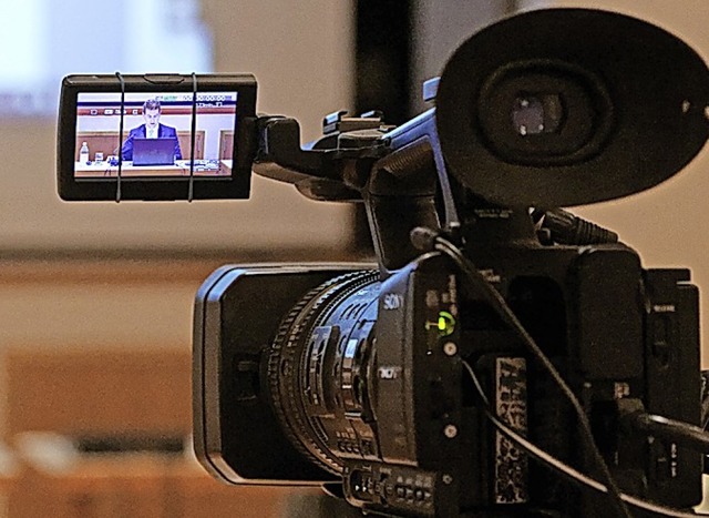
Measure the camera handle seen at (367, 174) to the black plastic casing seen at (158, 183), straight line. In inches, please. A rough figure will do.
~4 inches
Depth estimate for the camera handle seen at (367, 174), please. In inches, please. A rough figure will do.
~37 inches
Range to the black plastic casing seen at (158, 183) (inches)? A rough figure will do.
~38 inches
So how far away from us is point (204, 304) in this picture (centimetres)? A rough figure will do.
~105 centimetres
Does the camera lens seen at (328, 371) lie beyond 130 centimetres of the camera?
no
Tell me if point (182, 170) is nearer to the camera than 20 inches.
no
